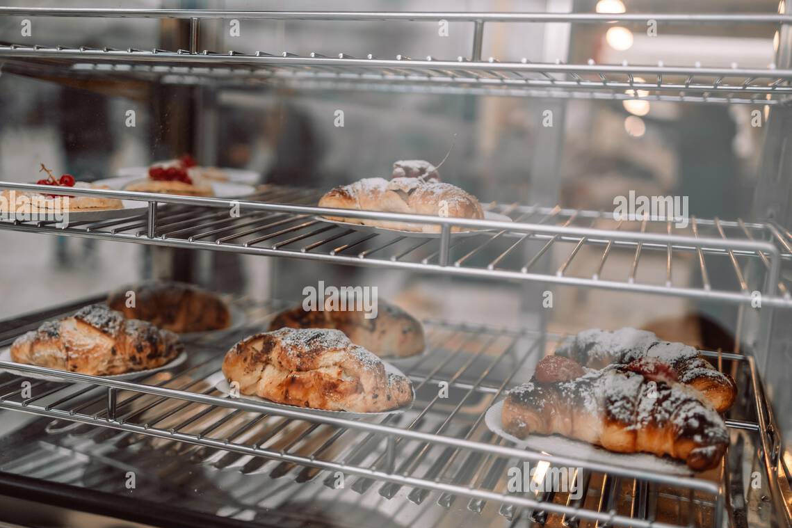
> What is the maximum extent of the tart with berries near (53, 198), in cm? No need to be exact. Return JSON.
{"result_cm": 10}
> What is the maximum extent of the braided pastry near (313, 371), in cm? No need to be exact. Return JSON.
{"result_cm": 15}
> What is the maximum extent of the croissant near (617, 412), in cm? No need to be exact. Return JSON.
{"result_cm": 15}
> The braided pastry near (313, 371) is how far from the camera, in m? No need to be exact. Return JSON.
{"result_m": 0.90}
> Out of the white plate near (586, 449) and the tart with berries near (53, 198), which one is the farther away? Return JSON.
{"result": "tart with berries"}
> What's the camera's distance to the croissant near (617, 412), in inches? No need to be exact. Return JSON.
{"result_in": 32}
